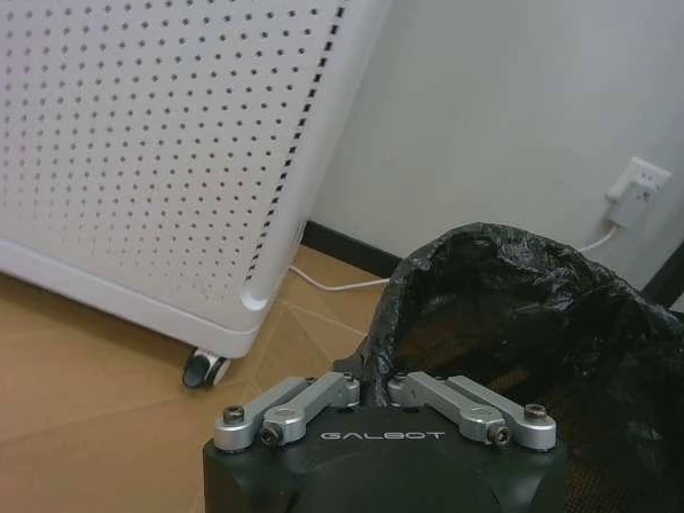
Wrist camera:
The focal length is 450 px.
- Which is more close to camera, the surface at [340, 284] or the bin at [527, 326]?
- The bin at [527, 326] is in front.
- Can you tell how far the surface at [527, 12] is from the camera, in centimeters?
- The depth is 74.3 centimeters.
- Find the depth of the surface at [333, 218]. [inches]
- 37.2 inches or so.
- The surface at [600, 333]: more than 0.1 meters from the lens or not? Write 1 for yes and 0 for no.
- 1
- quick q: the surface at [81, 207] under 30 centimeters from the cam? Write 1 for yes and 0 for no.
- 0
